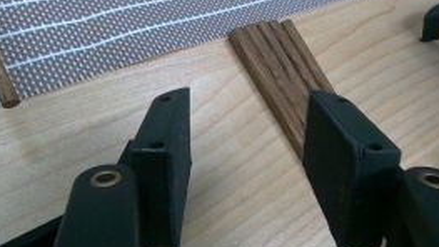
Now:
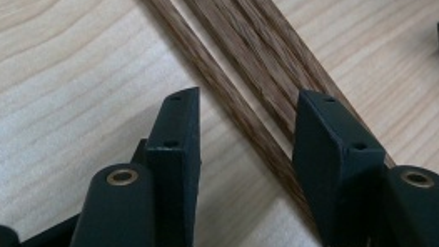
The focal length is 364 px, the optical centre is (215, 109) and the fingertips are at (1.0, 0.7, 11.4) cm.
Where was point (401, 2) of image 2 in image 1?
[432, 122]
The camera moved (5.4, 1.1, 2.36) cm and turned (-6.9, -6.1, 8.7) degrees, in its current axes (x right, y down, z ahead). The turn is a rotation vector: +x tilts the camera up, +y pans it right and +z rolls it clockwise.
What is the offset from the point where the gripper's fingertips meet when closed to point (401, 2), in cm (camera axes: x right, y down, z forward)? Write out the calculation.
Same point in image 1: (432, 122)
Lens distortion: small
Without the rotation = (432, 122) rotated by (6.9, 6.1, -8.7) degrees = (486, 39)
Disparity in x = 486 - 401 = 85 px
Pixels from centre = 486 - 215 = 271 px
Depth = (focal length * move right - pixels from centre * move ahead) / disparity = (364 * 5.4 - 271 * 2.36) / 85 = (1965.6 - 639.56) / 85 = 1326.04 / 85 = 15.6 cm
Right of the camera = (x - centre x) * depth / focal length = (401 - 215) * 15.6 / 364 = 8.0 cm
Down from the camera = (y - centre y) * depth / focal length = (2 - 109) * 15.6 / 364 = -4.6 cm
From the fingertips = (right, down, depth) - fingertips = (8.0, -4.6, 15.6) - (1.0, 0.7, 11.4) = (7.0, -5.3, 4.2) cm
Between the fingers? no
